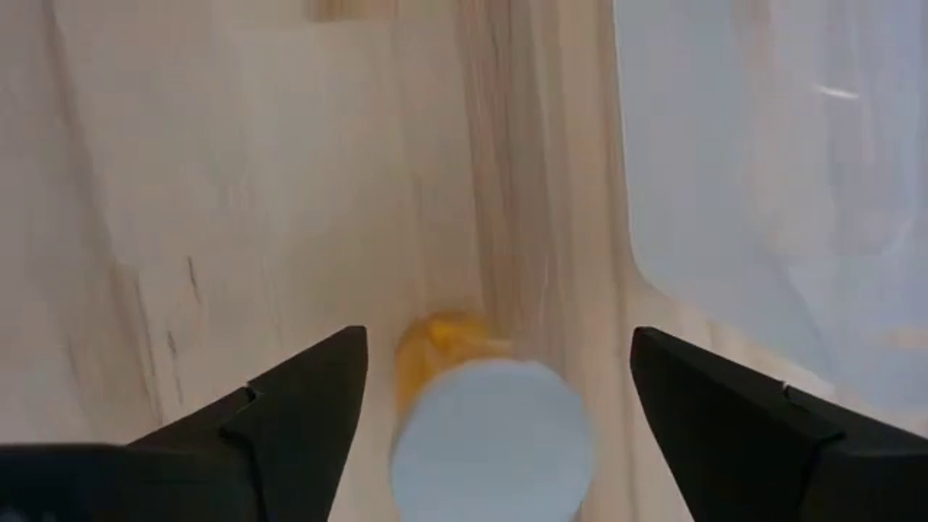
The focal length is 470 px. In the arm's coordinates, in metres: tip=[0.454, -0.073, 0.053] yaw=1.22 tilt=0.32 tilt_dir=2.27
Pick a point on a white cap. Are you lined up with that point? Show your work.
White cap: at (493, 434)
Spot straight below the gripper: (506, 344)
Gap right in the picture ≈ -0.010 m
Gap up in the picture ≈ -0.009 m
Picture right, in the arm's axes = (cos(yaw), sin(yaw)) = (cos(1.22), sin(1.22)) = (0.344, 0.939)
Picture up, in the arm's axes = (-sin(yaw), cos(yaw)) = (-0.939, 0.344)
Move = gap right * picture right + gap up * picture up = -0.010 * (0.344, 0.939) + (-0.009) * (-0.939, 0.344) = (0.005, -0.012) m
Goal = tip + move = (0.454, -0.073) + (0.005, -0.012) = (0.459, -0.085) m
Distance to move = sqrt(0.005^2 + (-0.012)^2) = 0.013 m
Lined up (within 0.02 m)? 0.013 < 0.02, so yes
